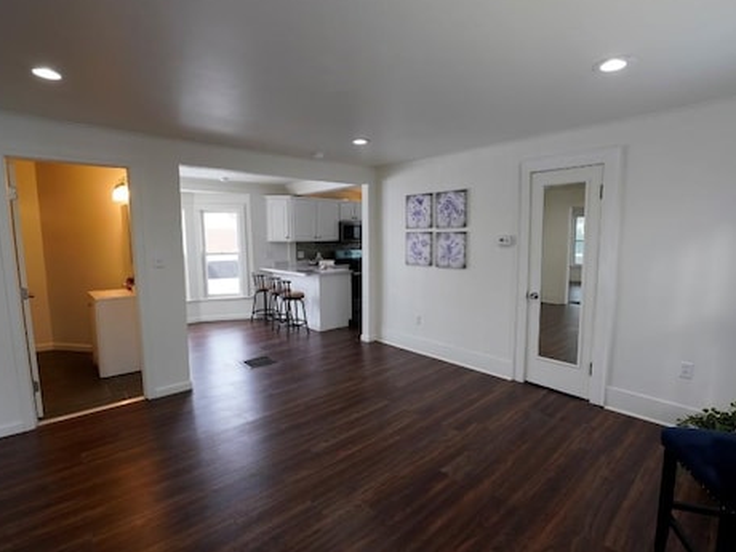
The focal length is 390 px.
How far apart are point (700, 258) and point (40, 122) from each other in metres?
5.10

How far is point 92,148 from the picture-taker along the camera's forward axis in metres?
3.36

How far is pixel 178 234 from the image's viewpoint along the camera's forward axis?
385cm

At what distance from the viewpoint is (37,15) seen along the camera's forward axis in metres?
1.69

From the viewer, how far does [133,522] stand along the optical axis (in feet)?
7.12

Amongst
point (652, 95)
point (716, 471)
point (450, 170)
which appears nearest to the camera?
point (716, 471)

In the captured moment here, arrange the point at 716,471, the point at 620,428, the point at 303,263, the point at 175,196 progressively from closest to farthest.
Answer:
the point at 716,471
the point at 620,428
the point at 175,196
the point at 303,263

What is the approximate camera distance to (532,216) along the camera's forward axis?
378 cm

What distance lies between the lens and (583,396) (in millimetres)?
3512

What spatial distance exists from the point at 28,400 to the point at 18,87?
2314 mm

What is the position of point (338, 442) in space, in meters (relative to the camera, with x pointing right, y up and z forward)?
(-0.21, -1.24, 2.92)

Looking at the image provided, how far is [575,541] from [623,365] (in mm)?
1838

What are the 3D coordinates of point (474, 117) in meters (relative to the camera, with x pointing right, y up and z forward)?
(0.84, 1.24, 3.06)

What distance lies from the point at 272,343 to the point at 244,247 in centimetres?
248

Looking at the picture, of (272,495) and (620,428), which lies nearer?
(272,495)

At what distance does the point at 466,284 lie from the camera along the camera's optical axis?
4.48 m

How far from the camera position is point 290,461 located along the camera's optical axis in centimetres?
270

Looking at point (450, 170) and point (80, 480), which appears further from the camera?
point (450, 170)

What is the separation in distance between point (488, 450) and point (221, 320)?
5.77 m

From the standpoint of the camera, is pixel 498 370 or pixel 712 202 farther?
pixel 498 370

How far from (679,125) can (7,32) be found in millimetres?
4049

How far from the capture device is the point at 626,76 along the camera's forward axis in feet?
7.25

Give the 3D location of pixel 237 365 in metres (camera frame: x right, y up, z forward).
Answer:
(-1.54, -1.07, 4.76)
